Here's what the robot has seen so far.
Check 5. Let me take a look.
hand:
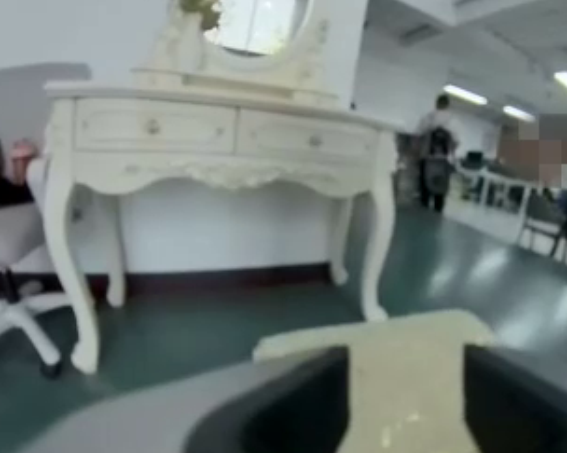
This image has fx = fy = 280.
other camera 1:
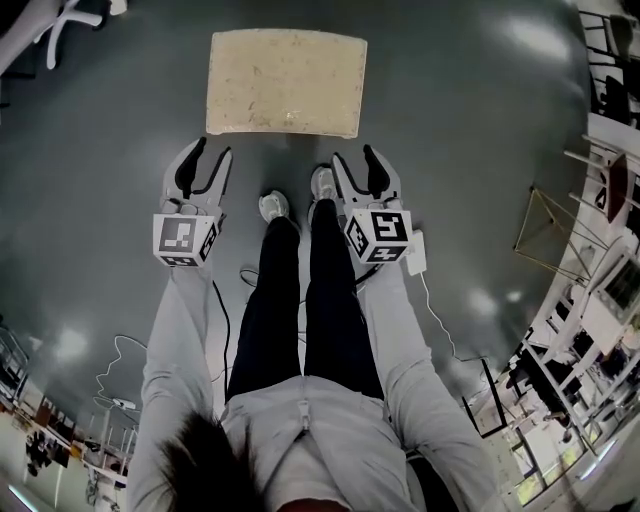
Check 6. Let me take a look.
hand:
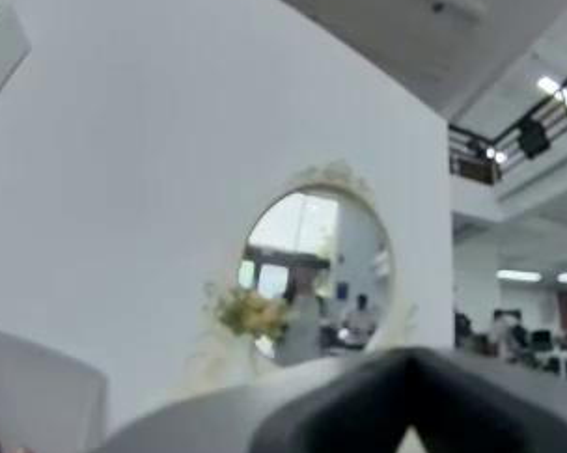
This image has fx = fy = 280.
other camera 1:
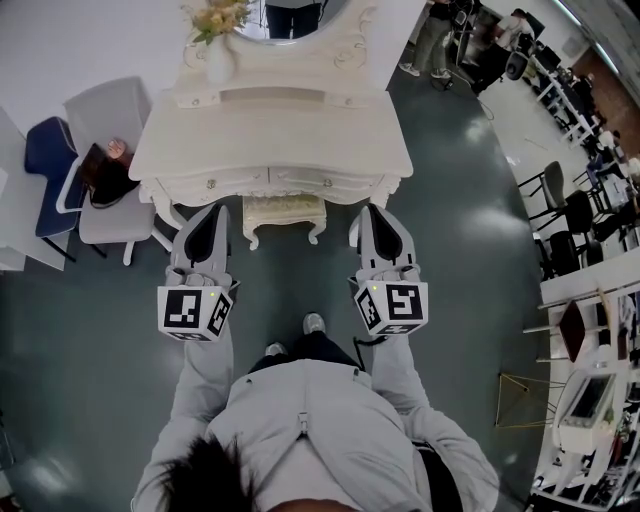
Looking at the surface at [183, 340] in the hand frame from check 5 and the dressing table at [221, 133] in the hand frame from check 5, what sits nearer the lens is the dressing table at [221, 133] in the hand frame from check 5.
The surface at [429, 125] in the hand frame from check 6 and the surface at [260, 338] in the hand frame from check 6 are one hundred three centimetres apart.
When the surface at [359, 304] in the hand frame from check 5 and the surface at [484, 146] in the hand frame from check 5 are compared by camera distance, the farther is the surface at [484, 146] in the hand frame from check 5.
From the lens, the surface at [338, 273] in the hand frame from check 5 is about one hundred twenty-eight centimetres away.
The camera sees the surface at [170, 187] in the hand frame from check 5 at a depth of one hundred twelve centimetres.
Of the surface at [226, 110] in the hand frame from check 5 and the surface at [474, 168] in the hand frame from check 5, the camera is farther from the surface at [474, 168] in the hand frame from check 5.
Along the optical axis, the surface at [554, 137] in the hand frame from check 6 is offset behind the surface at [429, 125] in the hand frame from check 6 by ninety-two centimetres.
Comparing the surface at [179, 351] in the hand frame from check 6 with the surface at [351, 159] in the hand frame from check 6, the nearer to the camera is the surface at [179, 351] in the hand frame from check 6.
